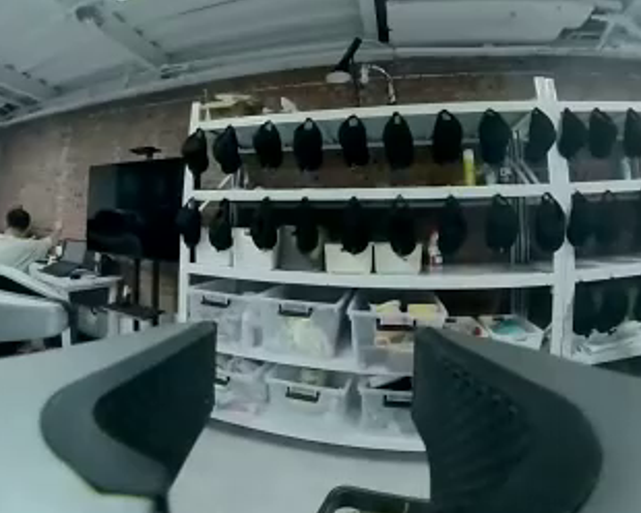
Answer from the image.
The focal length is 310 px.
(1) What's farther from the viewpoint: point x=284, y=276 or point x=441, y=118?
a. point x=441, y=118 b. point x=284, y=276
Solution: b
(2) what depth is point x=120, y=50 at
a. 67.7 feet b. 15.0 feet c. 7.1 feet d. 31.9 feet
Solution: c
(3) Can you tell how far point x=242, y=284 is from the camera?
a. 14.5 feet b. 7.0 feet
Solution: b
(4) Check the photo: how much farther is point x=139, y=257 than point x=261, y=139?
a. 1.9 feet b. 2.8 feet
Solution: a
